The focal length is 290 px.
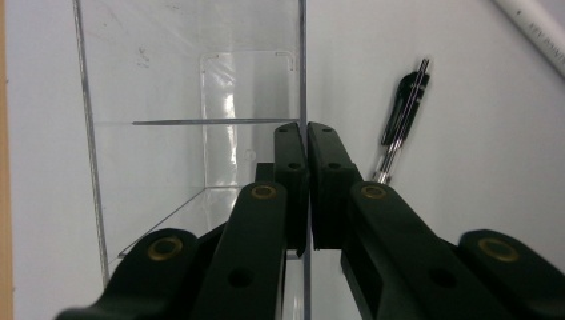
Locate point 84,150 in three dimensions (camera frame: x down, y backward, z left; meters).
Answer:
(-0.008, -0.255, 0.175)

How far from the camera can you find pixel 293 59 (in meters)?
0.207

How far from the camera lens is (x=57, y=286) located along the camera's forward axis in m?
0.271

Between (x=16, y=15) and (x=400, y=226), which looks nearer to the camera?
(x=400, y=226)

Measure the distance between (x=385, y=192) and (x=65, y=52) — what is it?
0.300 meters

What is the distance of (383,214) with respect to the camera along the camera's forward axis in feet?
0.225

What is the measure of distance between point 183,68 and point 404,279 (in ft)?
0.656

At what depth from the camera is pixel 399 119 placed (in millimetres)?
181

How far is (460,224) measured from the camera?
184 millimetres

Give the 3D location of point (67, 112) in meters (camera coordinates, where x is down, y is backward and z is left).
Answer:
(-0.042, -0.257, 0.192)

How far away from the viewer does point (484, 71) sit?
6.94 inches

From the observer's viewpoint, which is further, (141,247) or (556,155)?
(556,155)

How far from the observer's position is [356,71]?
0.641 ft

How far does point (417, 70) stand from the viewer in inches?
7.33

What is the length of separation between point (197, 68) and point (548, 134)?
0.234 meters

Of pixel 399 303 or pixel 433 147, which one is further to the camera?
pixel 433 147

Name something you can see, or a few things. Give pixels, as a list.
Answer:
- clear box (193, 134)

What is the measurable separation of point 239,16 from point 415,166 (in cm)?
16.2
